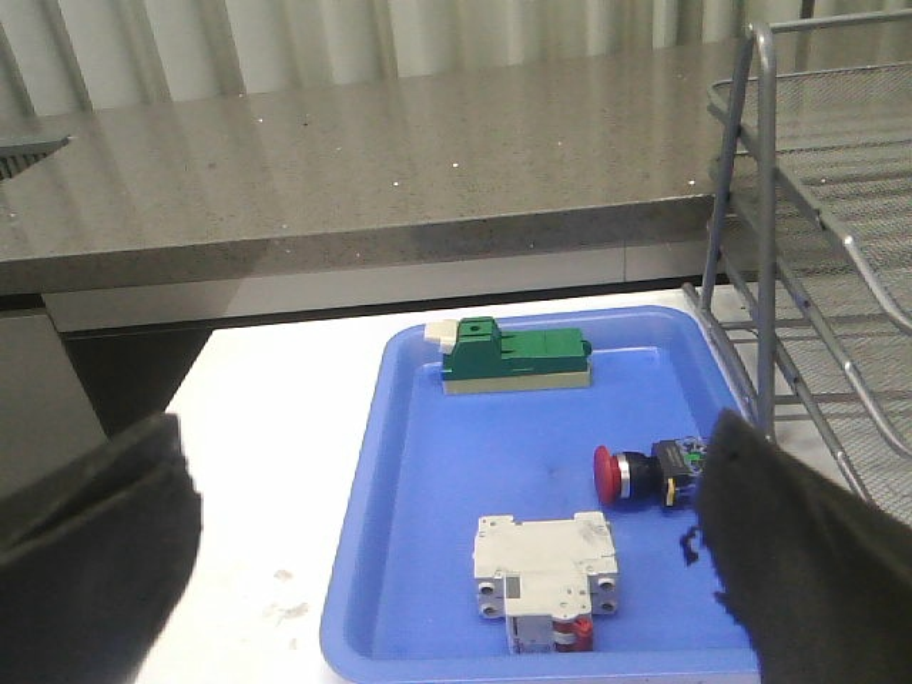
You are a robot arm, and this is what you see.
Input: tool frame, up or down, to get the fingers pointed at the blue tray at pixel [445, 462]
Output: down
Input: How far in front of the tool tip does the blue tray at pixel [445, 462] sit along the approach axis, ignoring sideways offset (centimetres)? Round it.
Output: 33 centimetres
